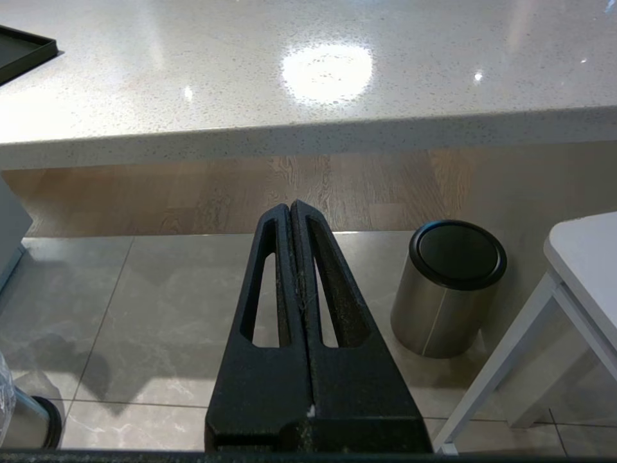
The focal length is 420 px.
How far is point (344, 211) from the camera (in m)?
1.441
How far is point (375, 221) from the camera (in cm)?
139.8
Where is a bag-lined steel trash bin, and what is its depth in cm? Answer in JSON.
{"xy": [457, 259], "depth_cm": 91.0}
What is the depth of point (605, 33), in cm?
44.6
